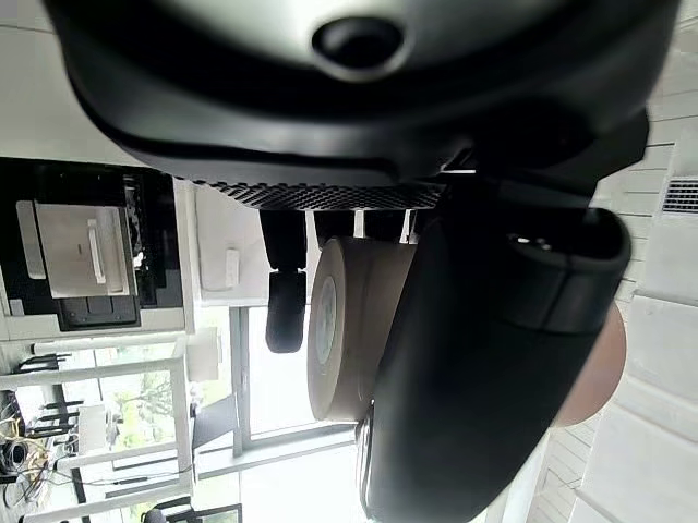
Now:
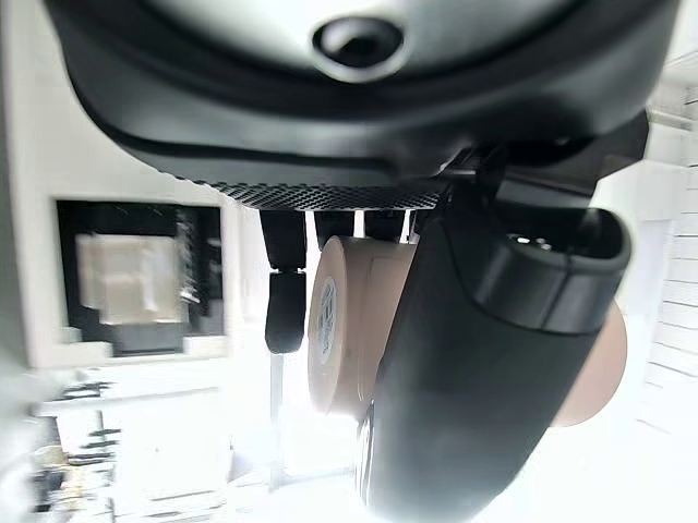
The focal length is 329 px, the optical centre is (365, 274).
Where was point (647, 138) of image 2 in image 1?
on the gripper
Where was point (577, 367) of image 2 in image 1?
on the gripper
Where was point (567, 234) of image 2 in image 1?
on the gripper
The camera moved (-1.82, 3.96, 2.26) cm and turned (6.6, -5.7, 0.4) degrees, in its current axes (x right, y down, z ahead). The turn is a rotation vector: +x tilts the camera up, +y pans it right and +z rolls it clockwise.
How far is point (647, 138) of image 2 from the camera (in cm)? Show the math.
Match in image 1: it moves with the camera, so can't triangulate
Estimated depth ≈ 6.2 cm
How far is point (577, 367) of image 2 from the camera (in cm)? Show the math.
Match in image 1: it moves with the camera, so can't triangulate
Estimated depth ≈ 7.1 cm
